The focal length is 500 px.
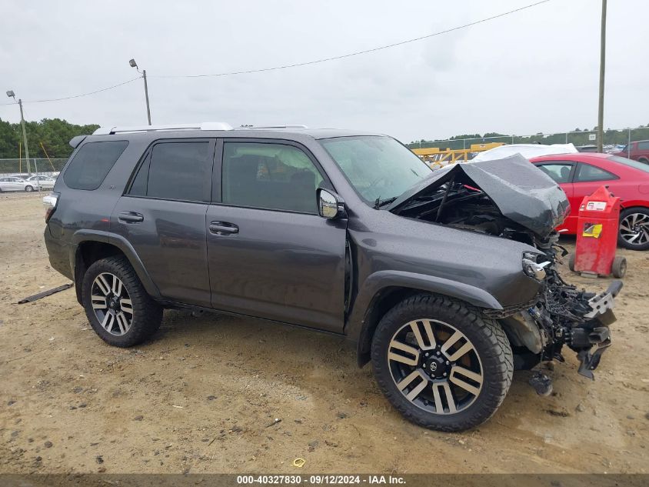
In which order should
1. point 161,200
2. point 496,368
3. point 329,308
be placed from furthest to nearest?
point 161,200
point 329,308
point 496,368

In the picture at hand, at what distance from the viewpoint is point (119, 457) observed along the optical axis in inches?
116

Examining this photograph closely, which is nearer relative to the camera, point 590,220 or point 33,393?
point 33,393

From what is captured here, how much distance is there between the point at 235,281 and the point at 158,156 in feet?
4.47

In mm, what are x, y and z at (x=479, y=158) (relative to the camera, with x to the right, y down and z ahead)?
(3704, -2023, 11880)

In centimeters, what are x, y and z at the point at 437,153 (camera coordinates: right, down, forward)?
(399, -317, 1750)

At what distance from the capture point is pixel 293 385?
376 cm

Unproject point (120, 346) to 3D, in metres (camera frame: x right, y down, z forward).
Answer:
(-1.84, 0.93, 4.49)

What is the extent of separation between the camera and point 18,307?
230 inches

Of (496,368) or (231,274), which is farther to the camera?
(231,274)

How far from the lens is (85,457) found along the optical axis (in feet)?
9.70

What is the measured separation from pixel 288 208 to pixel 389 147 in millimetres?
1261

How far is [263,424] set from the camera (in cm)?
324

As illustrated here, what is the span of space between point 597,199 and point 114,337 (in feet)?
18.8

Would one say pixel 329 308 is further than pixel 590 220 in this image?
No

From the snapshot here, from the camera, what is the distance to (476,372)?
2951mm

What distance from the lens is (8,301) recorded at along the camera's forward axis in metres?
6.06

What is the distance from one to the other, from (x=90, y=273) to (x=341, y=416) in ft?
8.77

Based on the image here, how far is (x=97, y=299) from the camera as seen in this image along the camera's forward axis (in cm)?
455

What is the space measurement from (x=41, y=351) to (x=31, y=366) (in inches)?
12.8

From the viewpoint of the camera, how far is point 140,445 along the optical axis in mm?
3050

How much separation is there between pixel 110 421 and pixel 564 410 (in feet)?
9.89

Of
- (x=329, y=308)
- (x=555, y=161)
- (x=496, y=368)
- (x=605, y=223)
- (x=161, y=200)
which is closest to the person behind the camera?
(x=496, y=368)
